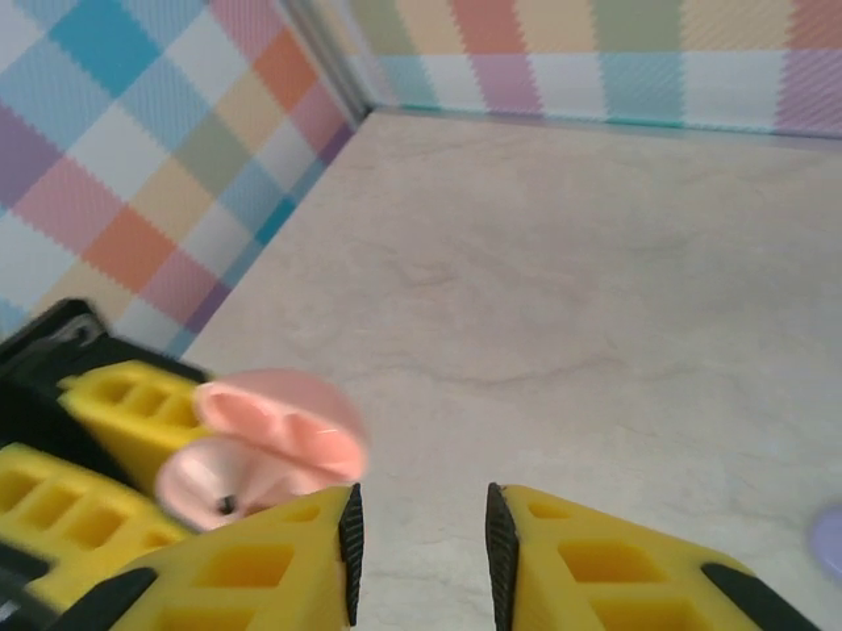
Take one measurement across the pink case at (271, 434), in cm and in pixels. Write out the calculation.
True size ≈ 5.0 cm
Opposite edges: (158, 473), (353, 407)
Size in the image = √((353 - 158)² + (473 - 407)²) = 206 px
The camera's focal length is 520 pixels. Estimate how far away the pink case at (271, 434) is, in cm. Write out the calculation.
Distance = focal length · true size / size in the image = 520 · 5.0 / 206 = 12.6 cm
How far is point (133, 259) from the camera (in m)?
0.686
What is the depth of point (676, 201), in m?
0.512
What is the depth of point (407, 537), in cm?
44.8
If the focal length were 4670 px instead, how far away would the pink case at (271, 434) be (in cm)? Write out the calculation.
Distance = focal length · true size / size in the image = 4670 · 5.0 / 206 = 113.3 cm
